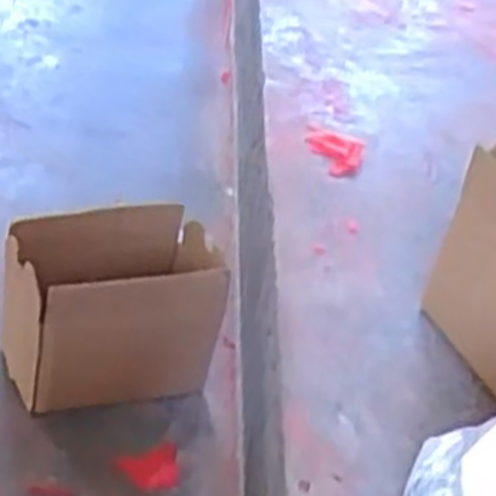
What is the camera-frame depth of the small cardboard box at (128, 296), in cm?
103.8
